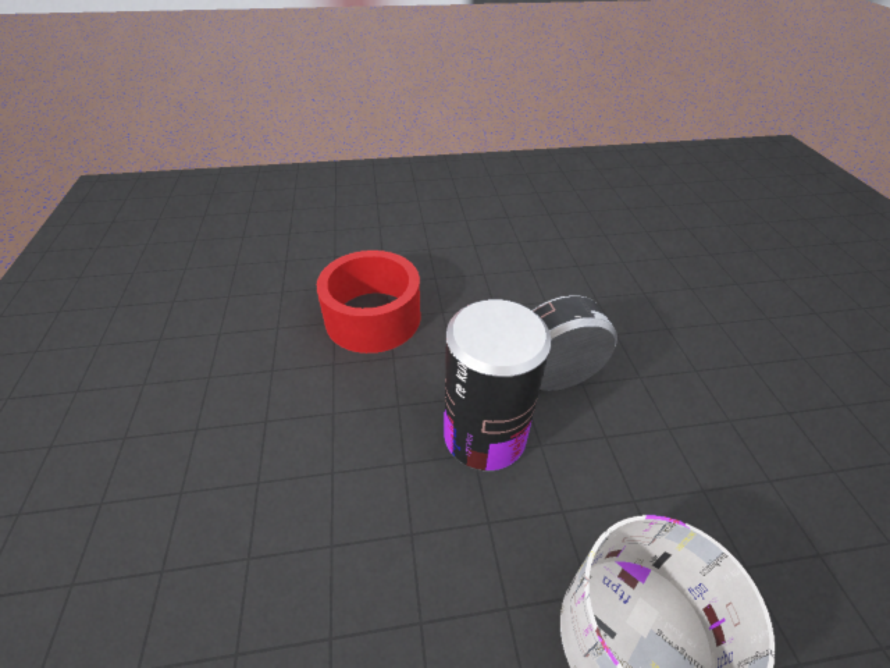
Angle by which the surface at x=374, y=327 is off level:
90°
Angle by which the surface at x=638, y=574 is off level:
1°
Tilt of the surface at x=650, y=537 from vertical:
0°
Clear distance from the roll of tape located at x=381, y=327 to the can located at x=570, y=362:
3.8 inches
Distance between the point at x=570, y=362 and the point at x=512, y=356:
4.9 inches
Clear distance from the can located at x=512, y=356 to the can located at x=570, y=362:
0.5 inches
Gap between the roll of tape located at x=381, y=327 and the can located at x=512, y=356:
3.6 inches
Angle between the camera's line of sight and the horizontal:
46°
